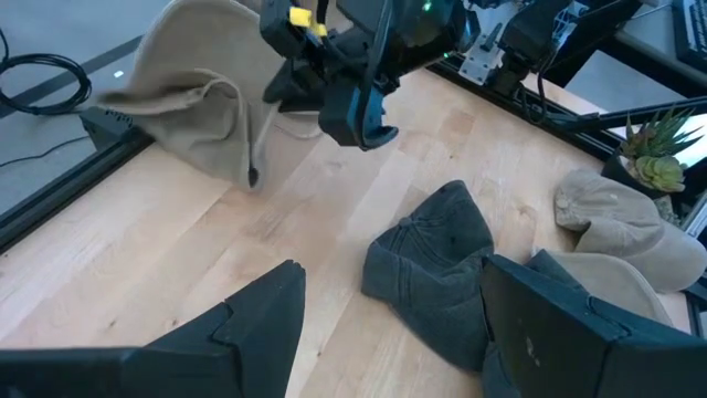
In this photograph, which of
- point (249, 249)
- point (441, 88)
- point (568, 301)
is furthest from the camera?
point (441, 88)

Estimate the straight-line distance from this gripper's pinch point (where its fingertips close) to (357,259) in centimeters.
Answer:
31.0

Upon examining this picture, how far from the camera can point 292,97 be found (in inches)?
14.41

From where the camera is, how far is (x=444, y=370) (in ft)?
1.209

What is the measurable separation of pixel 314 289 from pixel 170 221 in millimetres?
172

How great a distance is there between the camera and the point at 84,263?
0.342 metres

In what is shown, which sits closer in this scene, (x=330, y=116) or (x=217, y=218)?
(x=330, y=116)

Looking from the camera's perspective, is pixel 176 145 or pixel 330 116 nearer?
pixel 330 116

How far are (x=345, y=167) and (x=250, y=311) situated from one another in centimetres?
42.5

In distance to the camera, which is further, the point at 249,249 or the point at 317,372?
the point at 249,249

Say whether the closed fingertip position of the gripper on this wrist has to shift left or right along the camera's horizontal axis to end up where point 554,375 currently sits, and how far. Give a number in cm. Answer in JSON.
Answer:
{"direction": "right", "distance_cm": 3.0}

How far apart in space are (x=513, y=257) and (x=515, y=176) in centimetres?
15.3

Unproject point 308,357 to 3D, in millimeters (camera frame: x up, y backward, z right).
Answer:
(-150, -345, -46)

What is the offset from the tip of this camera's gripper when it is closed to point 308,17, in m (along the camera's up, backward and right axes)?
(0.174, -0.188, -0.050)

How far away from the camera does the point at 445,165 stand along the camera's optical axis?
542 millimetres

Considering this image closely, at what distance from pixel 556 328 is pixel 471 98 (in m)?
0.647

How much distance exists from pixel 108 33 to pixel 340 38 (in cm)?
199.3

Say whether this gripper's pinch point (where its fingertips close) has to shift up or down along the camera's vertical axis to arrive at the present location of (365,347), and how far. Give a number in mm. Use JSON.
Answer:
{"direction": "down", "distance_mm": 128}

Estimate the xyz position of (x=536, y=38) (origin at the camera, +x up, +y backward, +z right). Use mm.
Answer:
(258, -557, 282)

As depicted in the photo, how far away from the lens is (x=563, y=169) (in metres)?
0.605

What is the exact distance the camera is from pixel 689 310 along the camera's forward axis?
0.500 meters

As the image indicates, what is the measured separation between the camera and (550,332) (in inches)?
2.87

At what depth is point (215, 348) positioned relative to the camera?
0.057 metres

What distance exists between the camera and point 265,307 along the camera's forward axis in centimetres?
7.3

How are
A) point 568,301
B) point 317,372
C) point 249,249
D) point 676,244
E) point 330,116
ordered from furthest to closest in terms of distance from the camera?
point 676,244 > point 249,249 > point 317,372 > point 330,116 > point 568,301

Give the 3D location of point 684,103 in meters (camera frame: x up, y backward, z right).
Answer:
(0.154, -0.547, 0.507)

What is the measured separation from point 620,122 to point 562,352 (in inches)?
27.00
